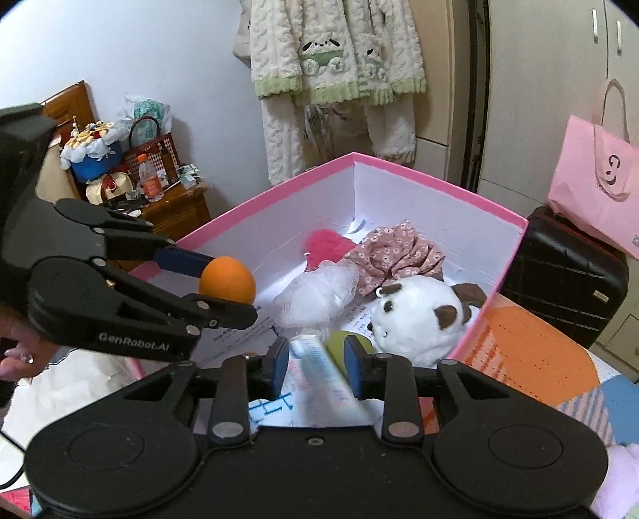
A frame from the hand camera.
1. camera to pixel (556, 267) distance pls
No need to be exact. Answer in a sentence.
The depth of pixel (556, 267) is 22 in.
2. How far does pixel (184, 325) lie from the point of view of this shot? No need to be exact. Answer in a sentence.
The depth at pixel (184, 325) is 5 in.
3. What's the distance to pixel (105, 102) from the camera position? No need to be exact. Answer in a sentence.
In camera coordinates, pixel (105, 102) has a depth of 32 in.
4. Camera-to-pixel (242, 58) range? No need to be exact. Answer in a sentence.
The distance from the camera to pixel (242, 58) is 42 in.
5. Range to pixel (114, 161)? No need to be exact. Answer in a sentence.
The distance from the camera to pixel (114, 161) comes out to 34 in.
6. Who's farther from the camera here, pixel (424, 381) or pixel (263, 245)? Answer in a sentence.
Out of pixel (424, 381) and pixel (263, 245), the one further from the camera is pixel (263, 245).
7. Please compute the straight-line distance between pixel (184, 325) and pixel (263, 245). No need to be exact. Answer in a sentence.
The vector from pixel (184, 325) to pixel (263, 245) has a length of 7 in.
